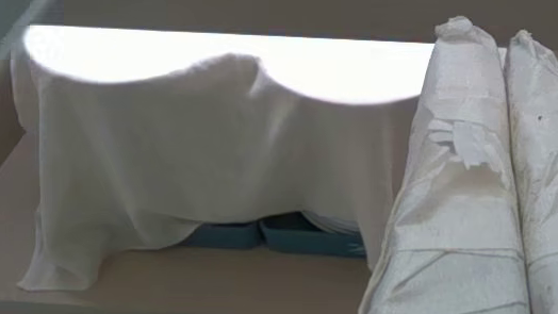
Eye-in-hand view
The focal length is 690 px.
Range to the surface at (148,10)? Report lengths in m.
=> 0.515 m
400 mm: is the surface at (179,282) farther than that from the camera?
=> yes
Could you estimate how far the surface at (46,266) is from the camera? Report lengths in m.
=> 0.889 m
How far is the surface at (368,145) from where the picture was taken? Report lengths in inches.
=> 26.3 in
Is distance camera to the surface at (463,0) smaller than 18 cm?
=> no
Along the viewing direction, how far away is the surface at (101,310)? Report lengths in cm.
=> 85.5 cm
